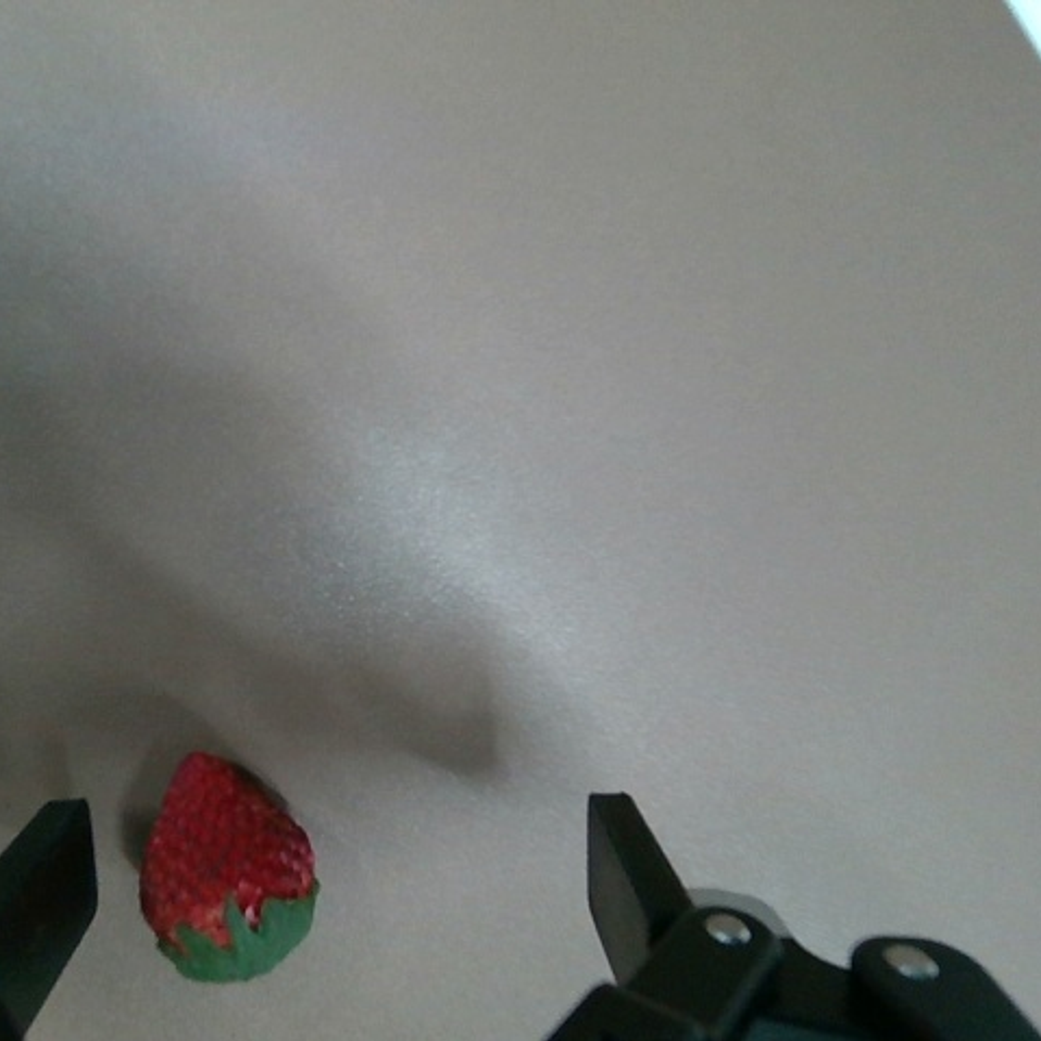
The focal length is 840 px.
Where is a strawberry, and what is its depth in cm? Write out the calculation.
Pixel: (227, 885)
Edge pixels: (146, 848), (313, 903)
Span in the image = √((313 - 146)² + (903 - 848)²) = 176 px
Physical span ≈ 3.1 cm
Distance = focal length · physical span / span in the image = 840 · 3.1 / 176 = 14.8 cm
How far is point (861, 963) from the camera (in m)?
0.101
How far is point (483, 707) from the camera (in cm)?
17.0
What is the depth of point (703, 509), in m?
0.176
